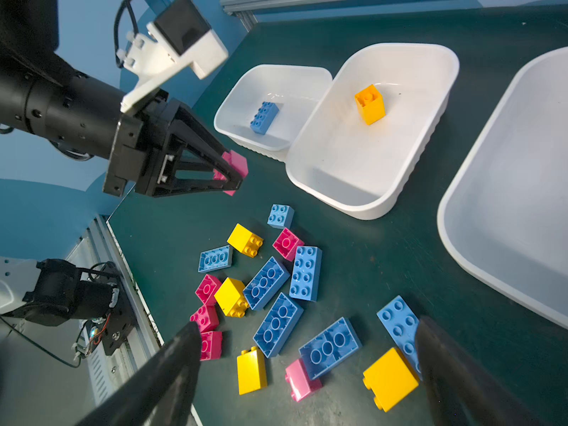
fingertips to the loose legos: 22.4 centimeters
